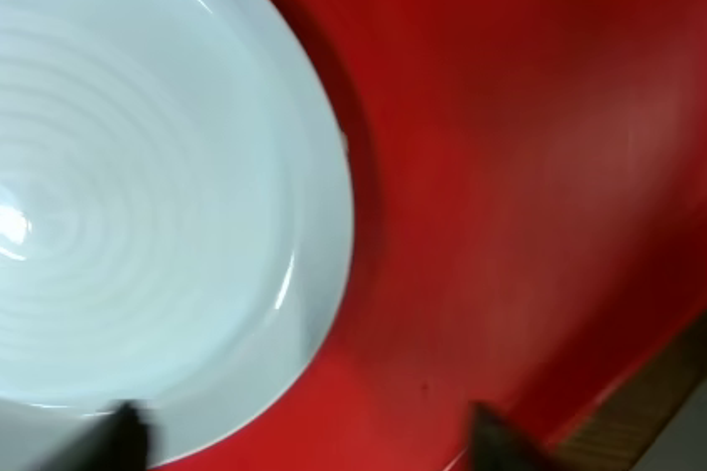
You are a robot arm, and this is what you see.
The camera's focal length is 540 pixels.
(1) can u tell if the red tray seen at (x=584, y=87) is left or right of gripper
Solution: right
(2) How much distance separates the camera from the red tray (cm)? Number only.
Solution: 15.6
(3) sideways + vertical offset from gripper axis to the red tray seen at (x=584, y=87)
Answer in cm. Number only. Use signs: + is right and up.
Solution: 8.1, 4.2
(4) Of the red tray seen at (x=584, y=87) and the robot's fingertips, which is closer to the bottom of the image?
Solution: the robot's fingertips
